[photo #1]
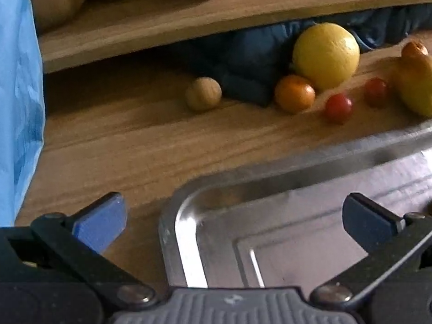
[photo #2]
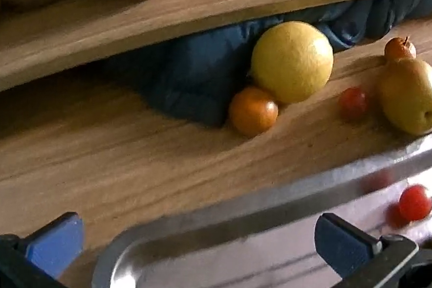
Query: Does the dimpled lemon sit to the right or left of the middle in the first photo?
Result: right
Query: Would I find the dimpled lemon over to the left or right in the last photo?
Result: right
